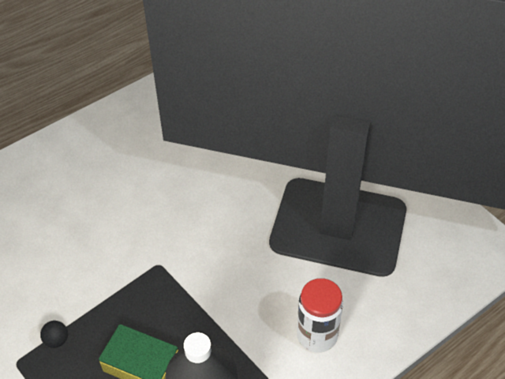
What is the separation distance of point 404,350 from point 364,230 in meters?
0.227

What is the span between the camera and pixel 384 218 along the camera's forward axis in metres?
1.391

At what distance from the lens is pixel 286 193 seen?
4.682ft

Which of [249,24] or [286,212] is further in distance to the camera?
[286,212]

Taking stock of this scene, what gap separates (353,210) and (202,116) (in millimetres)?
289

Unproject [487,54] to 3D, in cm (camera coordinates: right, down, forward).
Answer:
(30.2, -17.3, 101.8)

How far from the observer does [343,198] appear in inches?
50.38

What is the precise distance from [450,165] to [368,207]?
0.795ft

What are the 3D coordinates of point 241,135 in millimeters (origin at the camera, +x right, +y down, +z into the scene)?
(-18, -87, 1269)

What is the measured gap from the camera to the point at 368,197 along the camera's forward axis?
1421mm

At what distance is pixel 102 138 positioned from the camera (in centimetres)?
152.8

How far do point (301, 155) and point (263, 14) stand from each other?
0.277 m

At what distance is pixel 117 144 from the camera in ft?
4.980

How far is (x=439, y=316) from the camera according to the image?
1.281 meters

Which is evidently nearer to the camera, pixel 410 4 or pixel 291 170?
pixel 410 4

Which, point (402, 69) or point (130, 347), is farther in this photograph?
point (130, 347)

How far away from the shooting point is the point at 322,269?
133.8 centimetres
